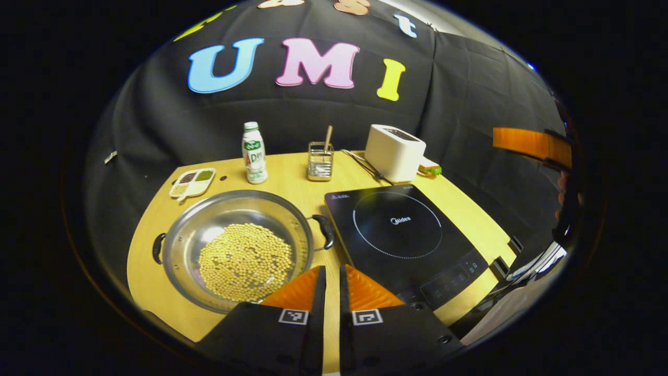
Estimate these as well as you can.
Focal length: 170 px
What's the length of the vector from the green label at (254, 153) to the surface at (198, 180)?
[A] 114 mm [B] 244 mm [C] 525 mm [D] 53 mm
B
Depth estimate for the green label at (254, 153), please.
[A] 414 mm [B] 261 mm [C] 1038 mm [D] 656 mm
A
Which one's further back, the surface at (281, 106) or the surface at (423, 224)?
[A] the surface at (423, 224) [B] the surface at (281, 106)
B
